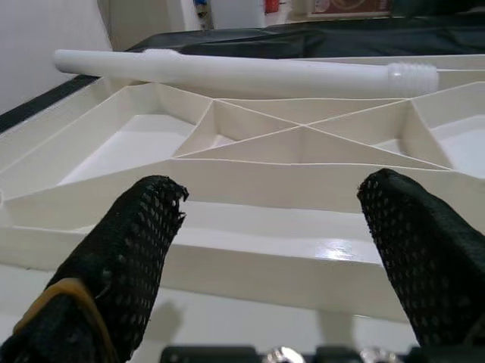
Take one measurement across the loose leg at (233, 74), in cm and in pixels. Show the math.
Real span: about 40.2 cm
Edges: (55, 65), (438, 86)
Span in pixels = sqrt((438 - 55)^2 + (86 - 65)^2) = 384 px
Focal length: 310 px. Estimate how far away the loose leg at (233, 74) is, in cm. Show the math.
Distance = focal length * real span / span in pixels = 310 * 40.2 / 384 = 32.5 cm
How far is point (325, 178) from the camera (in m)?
0.18
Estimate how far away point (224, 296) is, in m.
0.15
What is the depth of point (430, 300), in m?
0.07
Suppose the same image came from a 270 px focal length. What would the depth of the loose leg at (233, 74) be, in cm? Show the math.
Distance = focal length * real span / span in pixels = 270 * 40.2 / 384 = 28.3 cm
